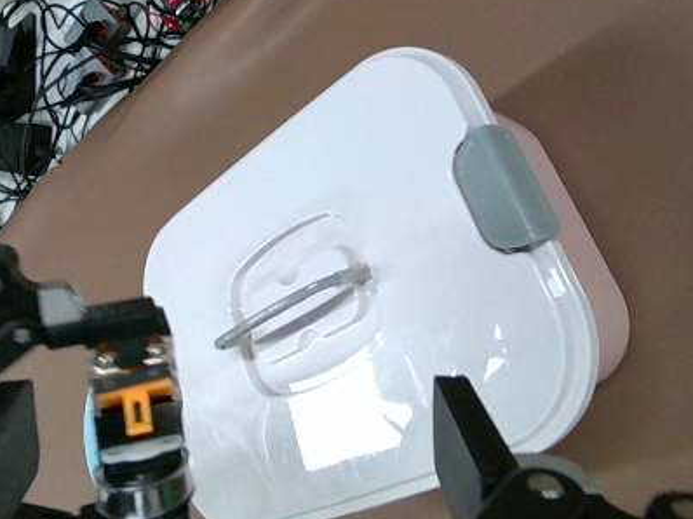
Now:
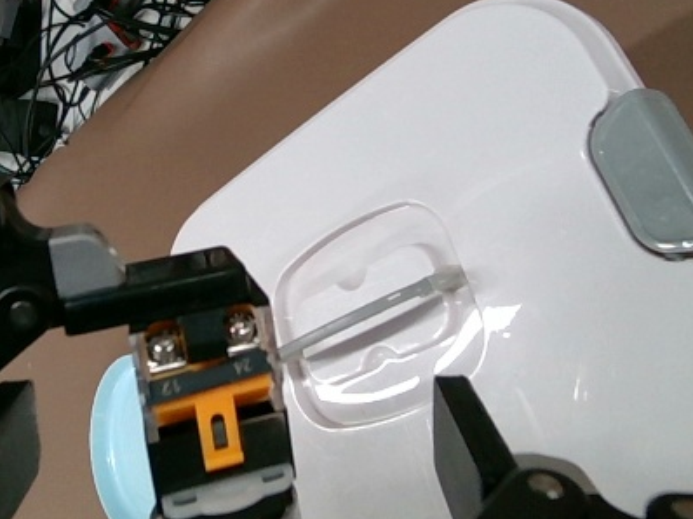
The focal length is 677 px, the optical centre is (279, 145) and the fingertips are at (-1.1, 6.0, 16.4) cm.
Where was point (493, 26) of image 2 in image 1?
[389, 74]
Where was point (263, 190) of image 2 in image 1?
[220, 205]
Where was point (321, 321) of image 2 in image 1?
[265, 311]
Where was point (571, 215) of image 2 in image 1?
[443, 222]
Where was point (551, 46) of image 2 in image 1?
[428, 90]
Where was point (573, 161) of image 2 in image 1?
[444, 180]
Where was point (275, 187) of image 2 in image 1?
[229, 202]
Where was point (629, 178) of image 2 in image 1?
[479, 193]
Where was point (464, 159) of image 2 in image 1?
[369, 179]
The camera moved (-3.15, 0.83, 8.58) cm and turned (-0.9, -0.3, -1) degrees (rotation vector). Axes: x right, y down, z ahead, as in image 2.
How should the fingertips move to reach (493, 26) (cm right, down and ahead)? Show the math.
Match in image 1: (389, 74)
Lens distortion: small
Without the rotation = (389, 74) rotated by (0.9, 0.3, 1) degrees = (394, 65)
Disparity in x = 394 - 493 = -99 px
Pixels from centre = 394 - 279 = 115 px
Depth = (focal length · move right - pixels from centre · move ahead) / disparity = (677 · (-3.15) - 115 · 8.58) / (-99) = (-2132.55 - 986.7) / (-99) = -3119.25 / (-99) = 31.5 cm
Right of the camera = (x - centre x) · depth / focal length = (493 - 279) · 31.5 / 677 = 10.0 cm
Down from the camera = (y - centre y) · depth / focal length = (26 - 145) · 31.5 / 677 = -5.5 cm
From the fingertips = (right, down, depth) - fingertips = (10.0, -5.5, 31.5) - (-1.1, 6.0, 16.4) = (11.1, -11.5, 15.1) cm
If I closed now, would that point be between the fingertips? no
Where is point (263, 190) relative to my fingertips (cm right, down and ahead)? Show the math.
Match in image 1: (220, 205)
Lens distortion: small
Without the rotation = (220, 205) rotated by (0.9, 0.3, 1) degrees = (223, 193)
Disparity in x = 223 - 263 = -40 px
Pixels from centre = 223 - 279 = -56 px
Depth = (focal length · move right - pixels from centre · move ahead) / disparity = (677 · (-3.15) - (-56) · 8.58) / (-40) = (-2132.55 - (-480.48)) / (-40) = -1652.07 / (-40) = 41.3 cm
Right of the camera = (x - centre x) · depth / focal length = (263 - 279) · 41.3 / 677 = -1.0 cm
Down from the camera = (y - centre y) · depth / focal length = (190 - 145) · 41.3 / 677 = 2.7 cm
From the fingertips = (right, down, depth) - fingertips = (-1.0, 2.7, 41.3) - (-1.1, 6.0, 16.4) = (0.1, -3.3, 24.9) cm
If I closed now, would that point be between the fingertips? no
